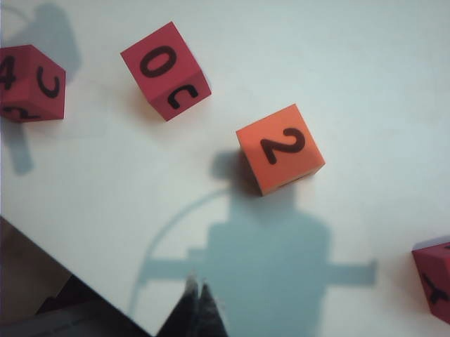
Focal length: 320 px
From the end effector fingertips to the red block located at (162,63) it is 211 millimetres.
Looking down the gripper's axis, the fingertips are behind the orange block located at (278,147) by 151 millimetres.
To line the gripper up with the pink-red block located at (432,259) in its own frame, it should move 154 millimetres to the right and 97 millimetres down.
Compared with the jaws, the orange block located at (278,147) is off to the right.
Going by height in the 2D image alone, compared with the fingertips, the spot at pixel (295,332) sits lower.
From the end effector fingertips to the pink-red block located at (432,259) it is 211 millimetres.
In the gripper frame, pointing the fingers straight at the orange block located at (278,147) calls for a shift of 43 millimetres to the right and 30 millimetres down.
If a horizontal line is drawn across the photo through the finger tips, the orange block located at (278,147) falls above it.
